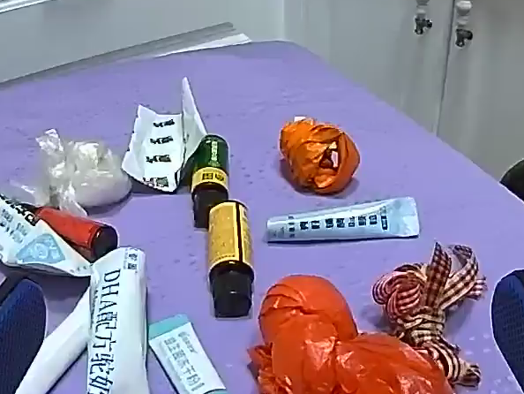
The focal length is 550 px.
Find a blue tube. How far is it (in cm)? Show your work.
Location: (343, 221)
Opposite edges: (266, 230), (418, 216)
Span in pixels = √((418 - 266)² + (230 - 216)²) = 153 px
Actual span ≈ 8.9 cm
Depth = focal length · actual span / span in pixels = 550 · 8.9 / 153 = 32.0 cm
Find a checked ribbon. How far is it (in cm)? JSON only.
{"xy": [422, 299], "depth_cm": 24.0}
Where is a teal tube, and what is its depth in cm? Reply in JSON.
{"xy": [202, 391], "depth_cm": 21.0}
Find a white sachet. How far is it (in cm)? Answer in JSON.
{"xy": [118, 378], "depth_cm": 19.9}
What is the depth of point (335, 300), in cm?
22.4
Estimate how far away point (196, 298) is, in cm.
27.6
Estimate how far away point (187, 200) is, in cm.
35.1
